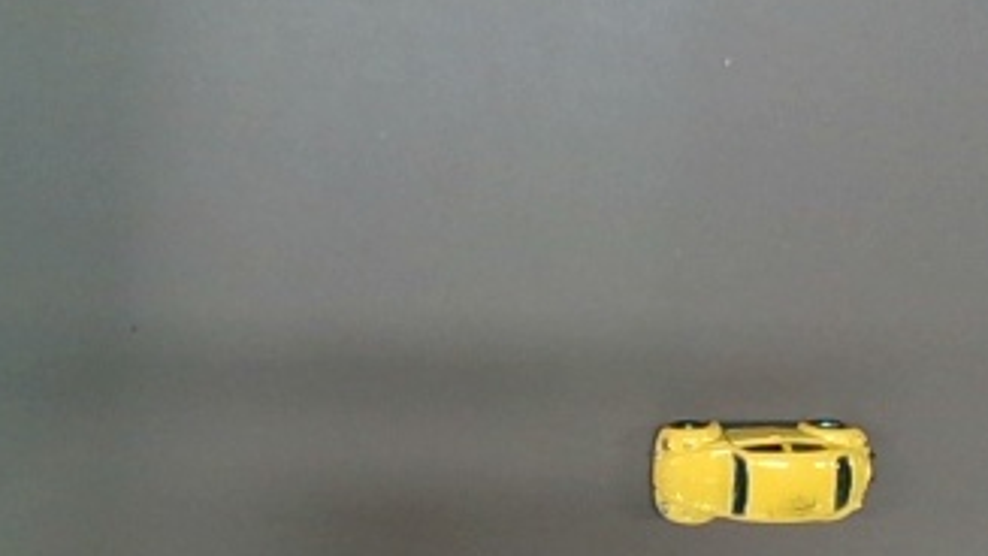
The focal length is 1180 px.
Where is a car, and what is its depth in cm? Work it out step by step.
Location: (762, 472)
Edges: (654, 472), (874, 472)
Size in the image = 874 − 654 = 220 px
Physical size ≈ 10.7 cm
Distance = focal length × physical size / size in the image = 1180 × 10.7 / 220 = 57.4 cm
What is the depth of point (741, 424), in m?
0.58
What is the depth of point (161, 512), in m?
0.57
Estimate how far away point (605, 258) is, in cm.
56.3
